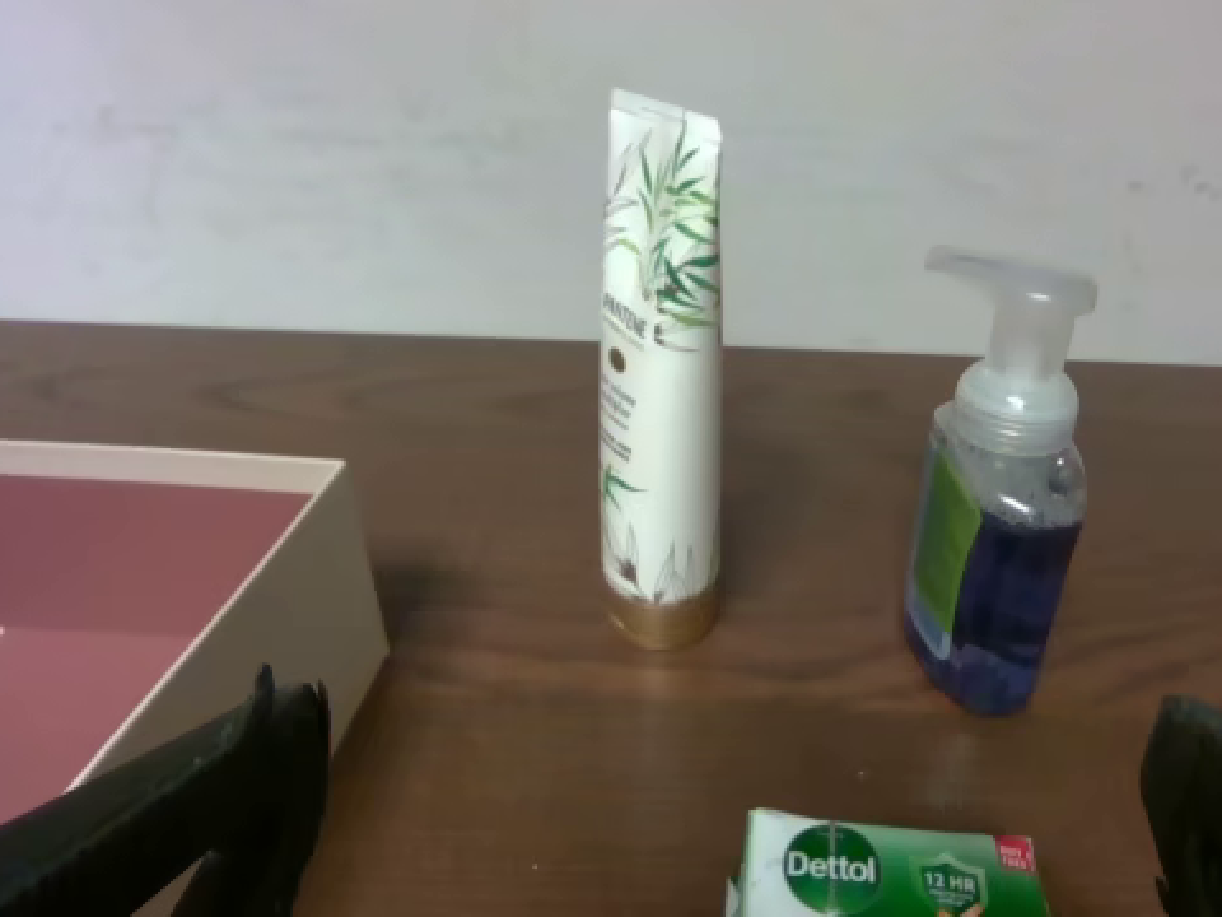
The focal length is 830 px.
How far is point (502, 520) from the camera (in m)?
0.419
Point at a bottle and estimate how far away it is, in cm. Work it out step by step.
Position in the image: (1004, 480)
Endpoints: (925, 478), (1085, 489)
Size in pixels = √((1085 − 925)² + (489 − 478)²) = 160 px
True size ≈ 5.6 cm
Depth = focal length × true size ÷ size in pixels = 830 × 5.6 ÷ 160 = 29.1 cm
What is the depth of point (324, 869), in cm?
25.6
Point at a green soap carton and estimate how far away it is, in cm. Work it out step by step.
Position in the image: (828, 867)
Endpoints: (744, 863), (1032, 863)
Size in pixels = 1032 − 744 = 288 px
True size ≈ 8.3 cm
Depth = focal length × true size ÷ size in pixels = 830 × 8.3 ÷ 288 = 23.9 cm
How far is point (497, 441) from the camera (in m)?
0.487
